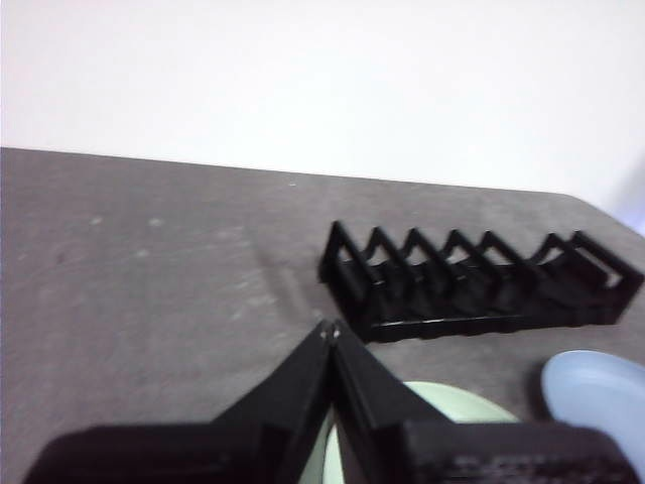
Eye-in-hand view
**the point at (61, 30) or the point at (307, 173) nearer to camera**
The point at (61, 30), it seems.

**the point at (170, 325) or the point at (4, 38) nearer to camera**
The point at (170, 325), it seems.

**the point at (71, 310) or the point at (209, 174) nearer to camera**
The point at (71, 310), it seems.

